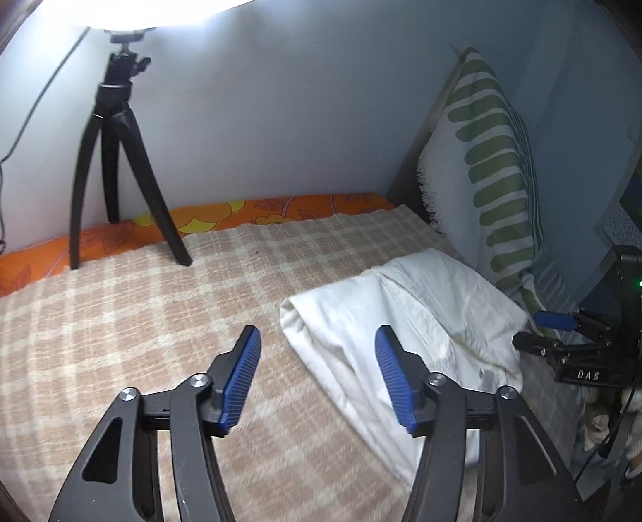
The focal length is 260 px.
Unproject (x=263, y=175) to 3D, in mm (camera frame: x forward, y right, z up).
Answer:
(343, -83, 124)

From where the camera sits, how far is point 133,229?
24.1 cm

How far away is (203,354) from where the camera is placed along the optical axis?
183 mm

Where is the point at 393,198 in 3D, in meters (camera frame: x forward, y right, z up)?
(0.542, 0.164, 0.142)

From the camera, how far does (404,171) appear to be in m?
0.505

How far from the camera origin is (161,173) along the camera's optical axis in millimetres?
249

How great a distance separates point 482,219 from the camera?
0.418 meters

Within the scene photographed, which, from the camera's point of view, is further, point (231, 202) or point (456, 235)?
point (456, 235)

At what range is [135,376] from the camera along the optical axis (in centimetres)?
14.5

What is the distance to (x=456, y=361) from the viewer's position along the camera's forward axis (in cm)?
18.3

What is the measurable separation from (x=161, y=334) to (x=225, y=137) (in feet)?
0.764

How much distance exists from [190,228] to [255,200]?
4.47 inches

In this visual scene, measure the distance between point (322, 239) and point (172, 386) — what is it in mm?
250

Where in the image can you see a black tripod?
[112,164]

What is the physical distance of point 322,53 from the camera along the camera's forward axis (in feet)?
0.780

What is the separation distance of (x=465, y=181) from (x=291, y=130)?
0.337 metres

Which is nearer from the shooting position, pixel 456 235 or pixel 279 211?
pixel 279 211

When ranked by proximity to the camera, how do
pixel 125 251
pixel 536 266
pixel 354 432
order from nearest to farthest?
pixel 354 432 → pixel 125 251 → pixel 536 266

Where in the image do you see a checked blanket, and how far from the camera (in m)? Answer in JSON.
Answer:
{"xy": [116, 321], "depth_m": 0.165}
